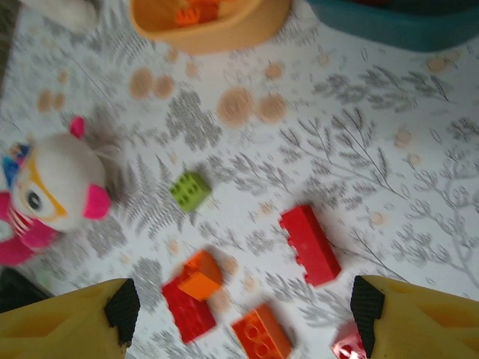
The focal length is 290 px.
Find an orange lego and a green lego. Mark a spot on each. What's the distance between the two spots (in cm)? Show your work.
Orange lego: at (200, 277), depth ≈ 27.5 cm
Green lego: at (190, 190), depth ≈ 29.9 cm
Difference across the image ≈ 8.2 cm
Depth difference = 29.9 - 27.5 = 2.4 cm
Straight-line distance = √(difference across the image² + depth difference²) = √(8.2² + 2.4²) = 8.5 cm
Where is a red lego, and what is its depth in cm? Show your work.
Pixel: (315, 256)
Opposite edges: (292, 209), (326, 282)
Apparent span = √((326 - 292)² + (282 - 209)²) = 81 px
Actual span ≈ 6.0 cm
Distance = focal length × actual span / apparent span = 290 × 6.0 / 81 = 21.5 cm
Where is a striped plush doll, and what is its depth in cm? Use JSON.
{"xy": [55, 175], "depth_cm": 31.5}
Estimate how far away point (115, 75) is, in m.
0.397
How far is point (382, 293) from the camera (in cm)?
7.6
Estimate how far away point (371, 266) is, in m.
0.236
